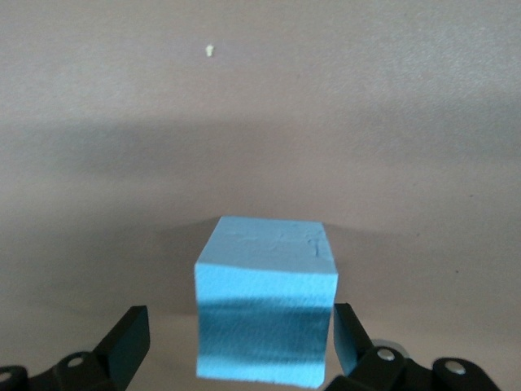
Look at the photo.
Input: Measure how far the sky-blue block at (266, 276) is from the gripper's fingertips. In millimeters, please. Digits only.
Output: 48
